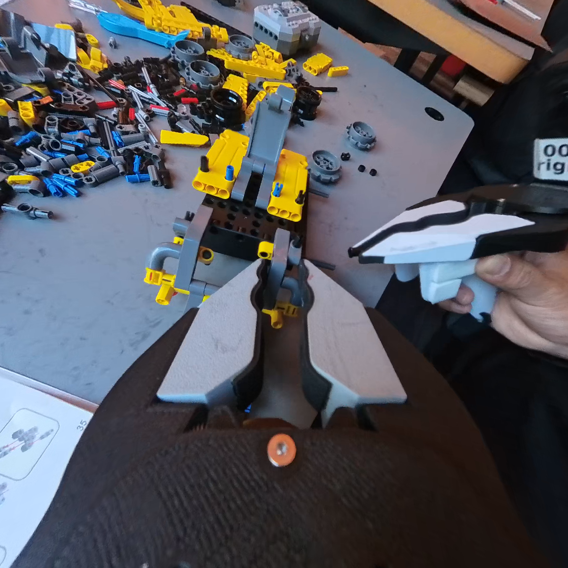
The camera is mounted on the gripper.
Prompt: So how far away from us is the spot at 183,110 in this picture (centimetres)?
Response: About 23.2 centimetres

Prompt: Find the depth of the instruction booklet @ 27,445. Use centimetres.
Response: About 10.6 centimetres

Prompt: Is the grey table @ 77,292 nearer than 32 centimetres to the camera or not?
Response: Yes

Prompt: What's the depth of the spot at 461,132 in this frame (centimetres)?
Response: About 37.5 centimetres

